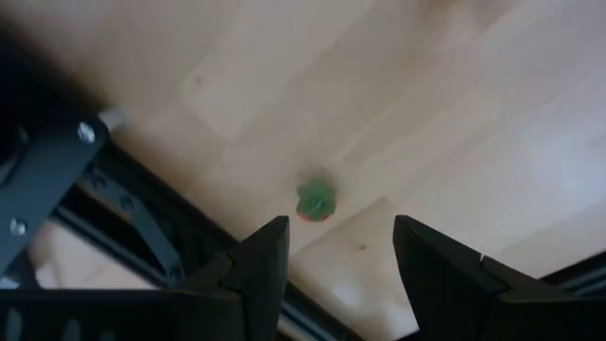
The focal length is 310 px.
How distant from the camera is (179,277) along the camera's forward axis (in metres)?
0.063

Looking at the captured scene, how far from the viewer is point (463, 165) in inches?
7.46

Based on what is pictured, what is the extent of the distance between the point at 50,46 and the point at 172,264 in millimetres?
140

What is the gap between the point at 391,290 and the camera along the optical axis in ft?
0.794

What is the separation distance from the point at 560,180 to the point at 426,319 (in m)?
0.174

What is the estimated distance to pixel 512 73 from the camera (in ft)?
0.536

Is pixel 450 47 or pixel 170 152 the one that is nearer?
pixel 450 47

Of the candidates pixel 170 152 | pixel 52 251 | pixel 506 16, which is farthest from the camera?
pixel 52 251

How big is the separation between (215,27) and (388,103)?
3.97 inches

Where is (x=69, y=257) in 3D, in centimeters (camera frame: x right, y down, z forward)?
(-17.7, 6.6, 23.1)

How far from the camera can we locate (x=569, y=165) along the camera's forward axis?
0.187m

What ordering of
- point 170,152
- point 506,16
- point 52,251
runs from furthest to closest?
point 52,251, point 170,152, point 506,16

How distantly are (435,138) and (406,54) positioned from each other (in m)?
0.053

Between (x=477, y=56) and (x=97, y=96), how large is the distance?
212 millimetres

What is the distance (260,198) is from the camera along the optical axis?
0.676 feet

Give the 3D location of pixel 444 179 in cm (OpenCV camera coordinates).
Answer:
(9.0, 0.6, 19.5)

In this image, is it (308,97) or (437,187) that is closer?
(308,97)

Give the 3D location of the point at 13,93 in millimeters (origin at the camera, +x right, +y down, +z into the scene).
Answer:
(-155, -41, 166)

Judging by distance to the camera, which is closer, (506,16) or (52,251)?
(506,16)

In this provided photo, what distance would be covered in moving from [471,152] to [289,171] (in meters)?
0.112

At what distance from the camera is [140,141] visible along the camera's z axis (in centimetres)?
19.0

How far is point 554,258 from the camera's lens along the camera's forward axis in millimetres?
223

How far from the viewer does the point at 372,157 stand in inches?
7.45
